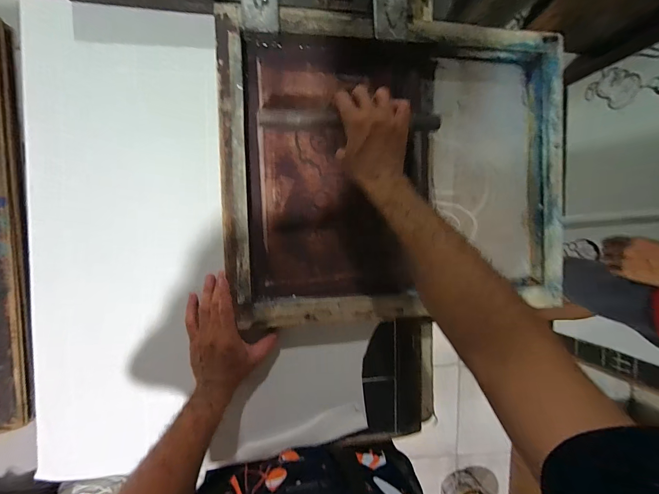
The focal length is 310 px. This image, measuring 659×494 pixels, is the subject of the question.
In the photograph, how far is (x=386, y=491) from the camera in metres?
0.463

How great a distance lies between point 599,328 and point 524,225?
92.9 cm

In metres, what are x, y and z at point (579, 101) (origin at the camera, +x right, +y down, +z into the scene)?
(0.991, -0.577, 1.254)

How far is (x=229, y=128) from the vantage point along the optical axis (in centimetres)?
44.3

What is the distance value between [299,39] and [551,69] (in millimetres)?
427

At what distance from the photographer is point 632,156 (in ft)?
3.814

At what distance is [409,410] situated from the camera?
55.3 cm

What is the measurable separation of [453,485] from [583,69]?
1.771 m

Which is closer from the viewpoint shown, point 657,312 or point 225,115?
point 225,115

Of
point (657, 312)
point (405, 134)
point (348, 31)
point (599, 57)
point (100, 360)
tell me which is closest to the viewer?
point (405, 134)

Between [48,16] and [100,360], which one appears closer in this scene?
[48,16]

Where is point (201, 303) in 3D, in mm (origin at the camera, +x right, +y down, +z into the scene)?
(-193, 85, 468)

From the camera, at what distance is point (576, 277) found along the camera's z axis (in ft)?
4.220

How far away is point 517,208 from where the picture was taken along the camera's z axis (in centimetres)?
58.0

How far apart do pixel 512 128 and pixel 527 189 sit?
11.1 cm

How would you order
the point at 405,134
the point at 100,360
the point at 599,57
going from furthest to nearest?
1. the point at 599,57
2. the point at 100,360
3. the point at 405,134

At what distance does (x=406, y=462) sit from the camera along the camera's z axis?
53.3cm

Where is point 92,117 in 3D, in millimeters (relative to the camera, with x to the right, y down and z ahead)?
(-371, -203, 473)

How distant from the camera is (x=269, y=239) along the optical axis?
0.498 metres

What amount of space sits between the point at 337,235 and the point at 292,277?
3.96 inches

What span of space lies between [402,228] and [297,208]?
0.199 m

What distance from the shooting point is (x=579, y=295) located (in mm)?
1288

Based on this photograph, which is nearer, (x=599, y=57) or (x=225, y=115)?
(x=225, y=115)
